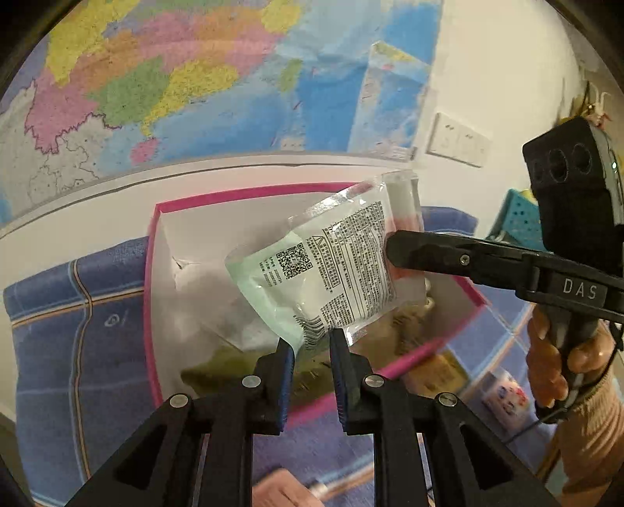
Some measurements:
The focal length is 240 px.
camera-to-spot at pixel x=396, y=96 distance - 266 millimetres
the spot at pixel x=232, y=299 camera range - 261 millimetres
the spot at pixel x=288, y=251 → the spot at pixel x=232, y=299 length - 177 millimetres
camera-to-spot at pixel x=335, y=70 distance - 216 millimetres
